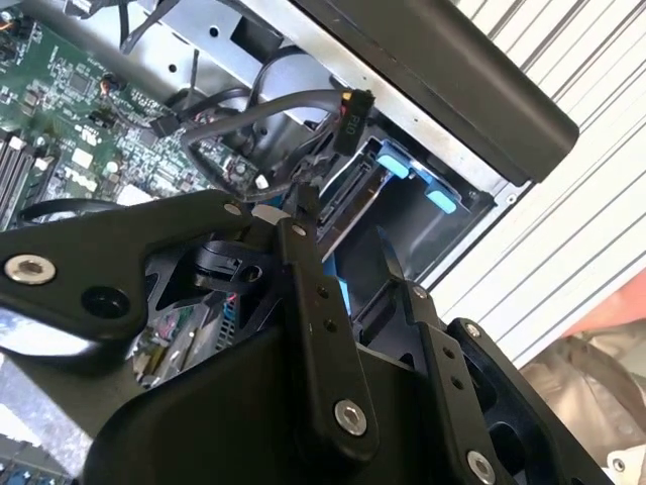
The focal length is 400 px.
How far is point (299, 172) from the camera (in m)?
0.24
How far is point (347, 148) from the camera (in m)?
0.15
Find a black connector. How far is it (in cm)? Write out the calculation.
Pixel: (357, 106)
Edges: (340, 154), (362, 91)
Size in pixels = √((362 − 340)² + (154 − 91)²) = 67 px
Physical size ≈ 2.3 cm
Depth = focal length × physical size / size in pixels = 400 × 2.3 / 67 = 13.7 cm
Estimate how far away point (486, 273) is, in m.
0.41
